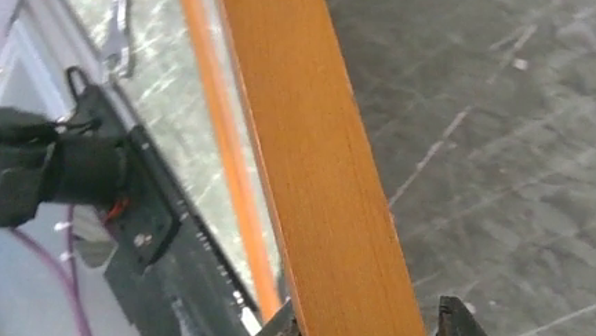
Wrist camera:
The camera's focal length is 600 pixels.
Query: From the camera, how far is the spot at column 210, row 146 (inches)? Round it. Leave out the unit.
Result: 20
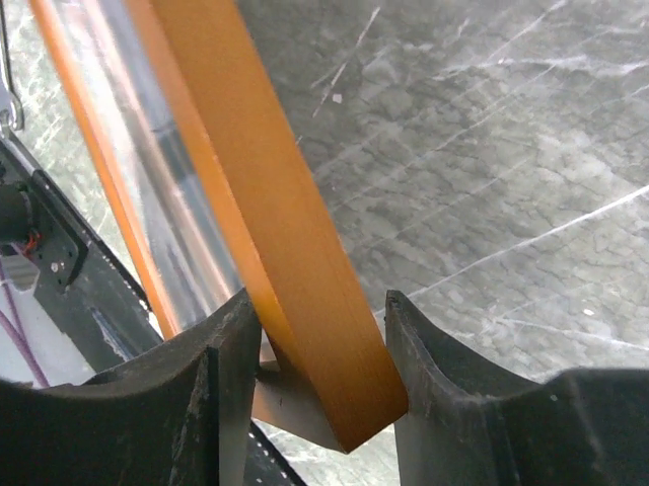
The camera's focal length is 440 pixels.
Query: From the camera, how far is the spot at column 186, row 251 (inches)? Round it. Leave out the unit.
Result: 7
